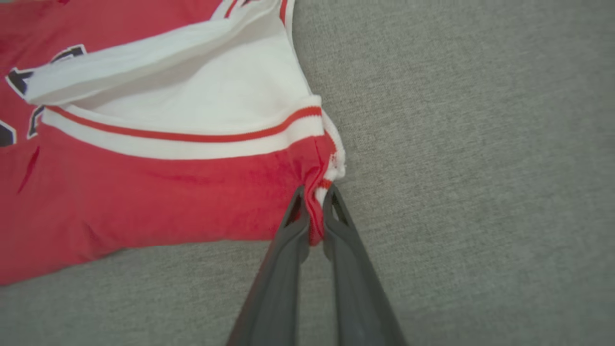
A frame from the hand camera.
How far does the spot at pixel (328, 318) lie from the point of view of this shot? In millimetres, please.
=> Roughly 103 millimetres.
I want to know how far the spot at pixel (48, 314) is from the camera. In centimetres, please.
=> I'd estimate 12.0 centimetres.
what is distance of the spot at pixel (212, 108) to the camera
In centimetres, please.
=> Depth: 12.5 centimetres.
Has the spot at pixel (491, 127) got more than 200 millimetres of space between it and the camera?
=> no
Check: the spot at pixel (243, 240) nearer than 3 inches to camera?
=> no
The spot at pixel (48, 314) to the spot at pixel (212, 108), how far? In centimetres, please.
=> Around 14.4 centimetres.
